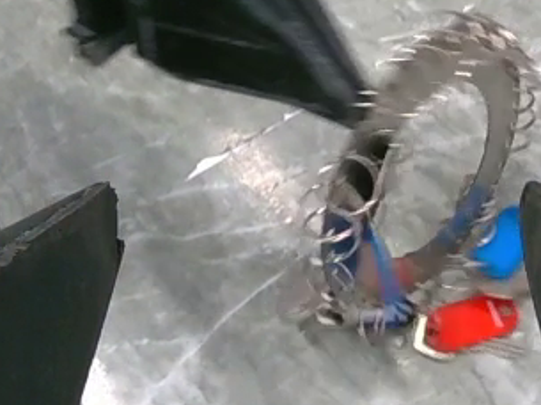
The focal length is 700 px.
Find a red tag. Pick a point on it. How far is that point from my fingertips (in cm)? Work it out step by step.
Where the fingertips would meet: pixel (316, 198), depth: about 14.9 cm
Red tag: pixel (483, 318), depth: about 33.8 cm
Ahead = object depth - fingertip depth = 33.8 - 14.9 = 18.9 cm
Right of the fingertips: about 7.4 cm
Down from the fingertips: about 8.2 cm
Total distance = sqrt(ahead^2 + right^2 + down^2) = sqrt(18.9^2 + 7.4^2 + 8.2^2) = 21.9 cm
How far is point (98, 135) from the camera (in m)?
0.419
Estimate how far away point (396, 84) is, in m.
0.252
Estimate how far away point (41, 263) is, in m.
0.111
